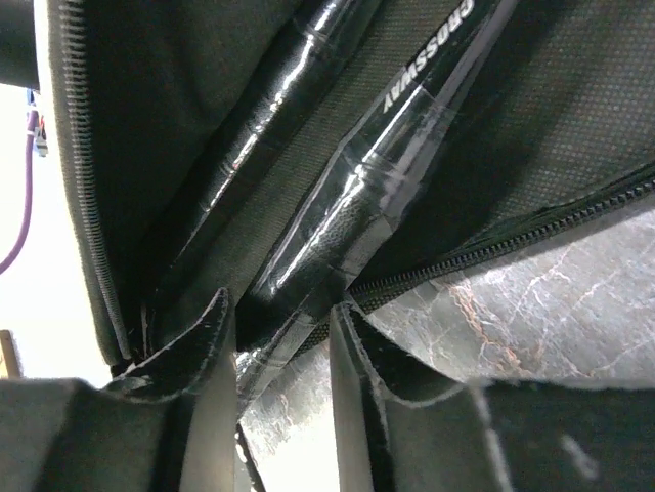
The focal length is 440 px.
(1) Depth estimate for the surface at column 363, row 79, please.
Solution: In camera coordinates, the surface at column 363, row 79 has a depth of 145mm.
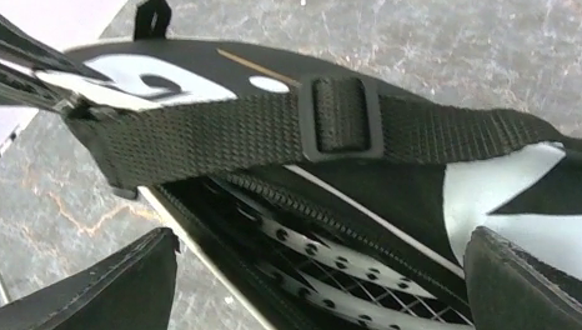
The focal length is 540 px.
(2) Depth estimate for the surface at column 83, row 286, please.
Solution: In camera coordinates, the surface at column 83, row 286 has a depth of 102mm.
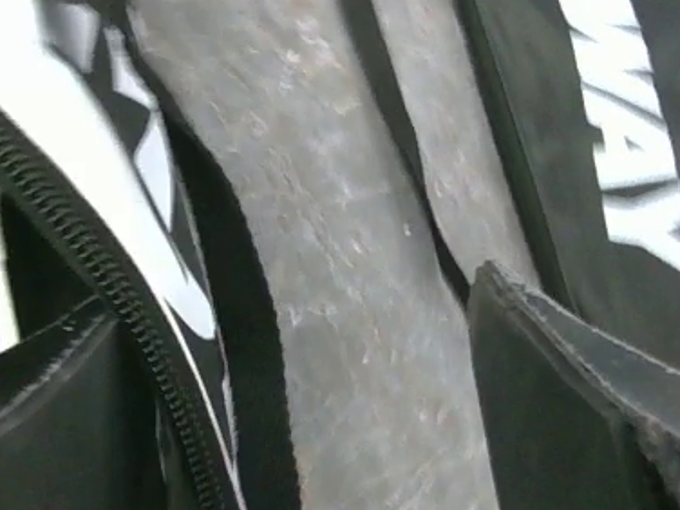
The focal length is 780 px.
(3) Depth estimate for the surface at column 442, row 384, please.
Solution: In camera coordinates, the surface at column 442, row 384 has a depth of 376mm.
